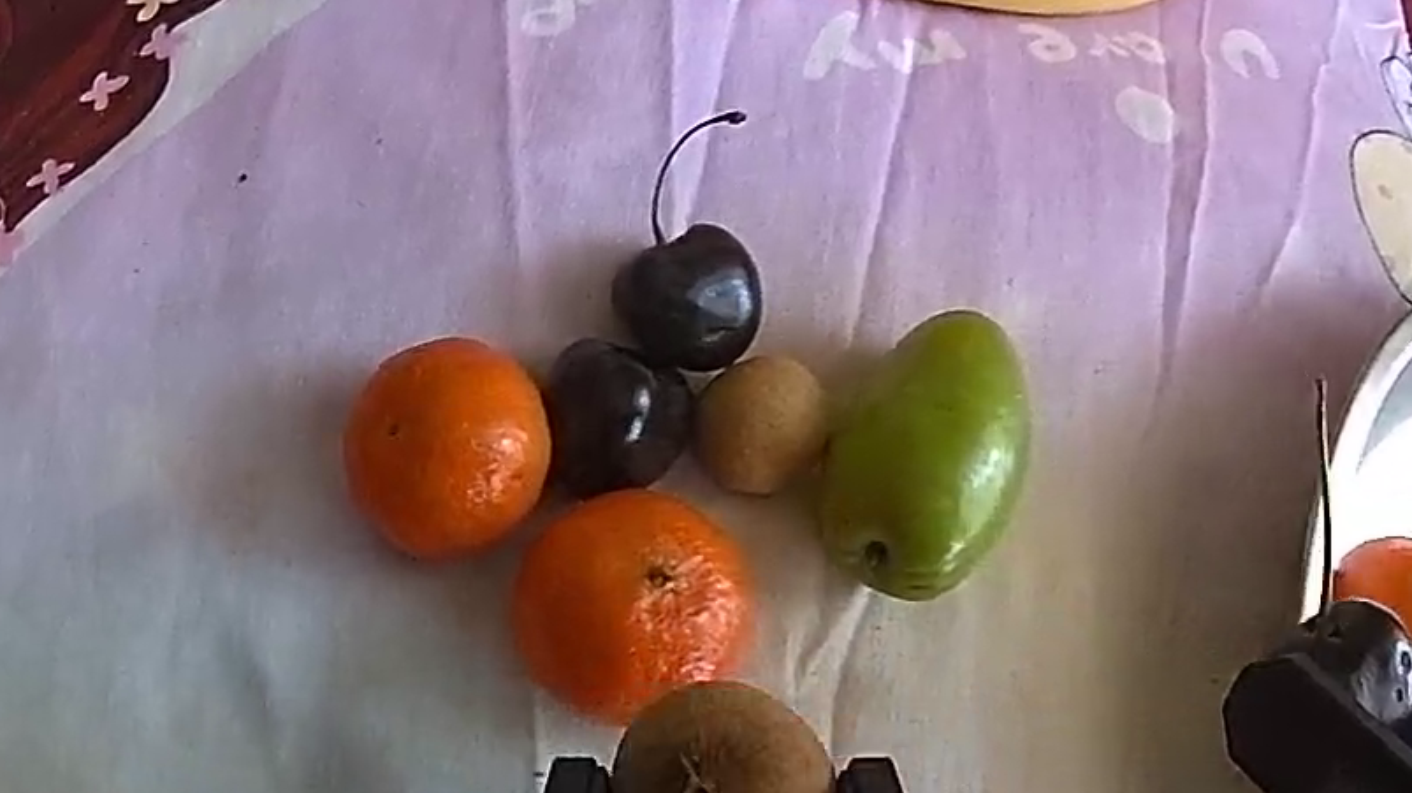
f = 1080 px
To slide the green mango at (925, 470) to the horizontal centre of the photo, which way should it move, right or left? left
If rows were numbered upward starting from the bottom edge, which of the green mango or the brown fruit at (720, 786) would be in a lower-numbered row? the brown fruit
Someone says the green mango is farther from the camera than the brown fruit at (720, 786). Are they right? yes
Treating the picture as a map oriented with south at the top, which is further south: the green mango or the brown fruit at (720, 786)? the green mango
